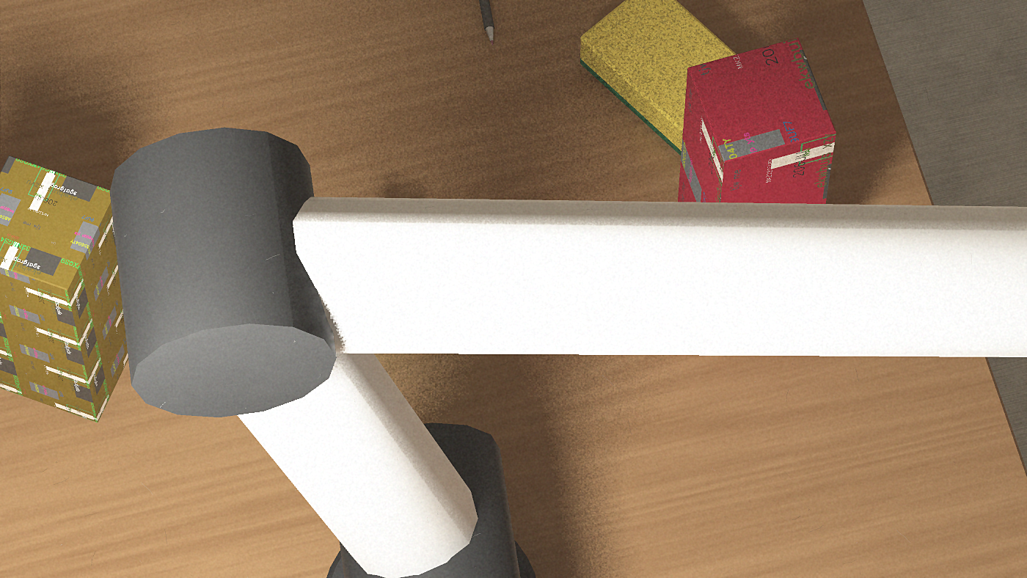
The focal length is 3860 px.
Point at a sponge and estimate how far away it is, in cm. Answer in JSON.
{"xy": [650, 59], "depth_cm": 260.8}
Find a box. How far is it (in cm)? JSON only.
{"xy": [59, 290], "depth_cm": 235.9}
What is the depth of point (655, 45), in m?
2.613
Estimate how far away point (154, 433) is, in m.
2.521
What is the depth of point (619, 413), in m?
2.526
